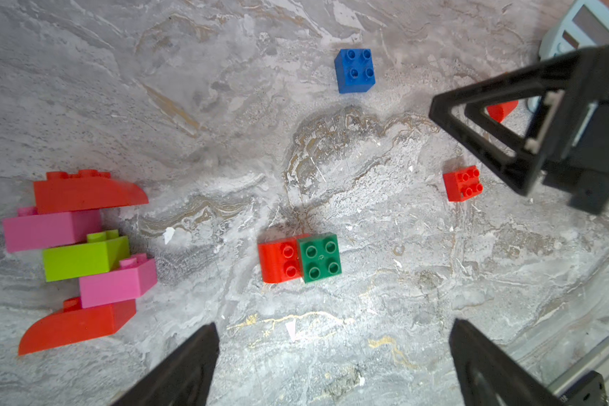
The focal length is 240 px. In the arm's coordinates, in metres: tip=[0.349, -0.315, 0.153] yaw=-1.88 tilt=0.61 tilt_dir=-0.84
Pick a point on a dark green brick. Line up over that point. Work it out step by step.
Dark green brick: pixel (320, 256)
Going straight down, the gripper lands at: (290, 267)
Gap right in the picture ≈ 0.022 m
Gap up in the picture ≈ 0.009 m
Picture right, in the arm's axes = (cos(yaw), sin(yaw)) = (cos(-1.88), sin(-1.88)) = (-0.304, -0.953)
Picture up, in the arm's axes = (-sin(yaw), cos(yaw)) = (0.953, -0.304)
Move = gap right * picture right + gap up * picture up = 0.022 * (-0.304, -0.953) + 0.009 * (0.953, -0.304) = (0.002, -0.024) m
New position = tip + move = (0.349, -0.315) + (0.002, -0.024) = (0.351, -0.339) m
Distance to move = sqrt(0.002^2 + (-0.024)^2) = 0.024 m
Lined up before moving (within 0.02 m)? 0.024 >= 0.02, so no
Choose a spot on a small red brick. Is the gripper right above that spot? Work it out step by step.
Small red brick: pixel (463, 182)
Going straight down, the gripper lands at: (290, 267)
Gap right in the picture ≈ 0.191 m
Gap up in the picture ≈ 0.070 m
Picture right, in the arm's axes = (cos(yaw), sin(yaw)) = (cos(-1.88), sin(-1.88)) = (-0.304, -0.953)
Picture up, in the arm's axes = (-sin(yaw), cos(yaw)) = (0.953, -0.304)
Move = gap right * picture right + gap up * picture up = 0.191 * (-0.304, -0.953) + 0.070 * (0.953, -0.304) = (0.009, -0.203) m
New position = tip + move = (0.349, -0.315) + (0.009, -0.203) = (0.358, -0.518) m
Distance to move = sqrt(0.009^2 + (-0.203)^2) = 0.203 m
Lined up (within 0.02 m)? 0.203 >= 0.02, so no
